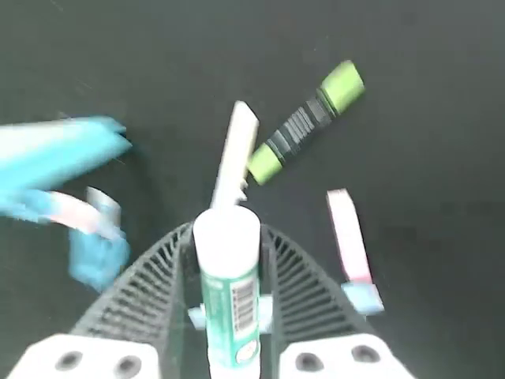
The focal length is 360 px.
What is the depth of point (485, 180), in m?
0.287
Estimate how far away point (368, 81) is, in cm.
31.8
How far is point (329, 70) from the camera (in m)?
0.323
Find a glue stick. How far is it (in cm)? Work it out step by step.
Location: (342, 87)
Endpoints: (253, 175), (357, 72)
Size in the image = sqrt((357 - 253)**2 + (175 - 72)**2) = 146 px
True size ~ 13.1 cm
Distance = focal length * true size / size in the image = 360 * 13.1 / 146 = 32.3 cm
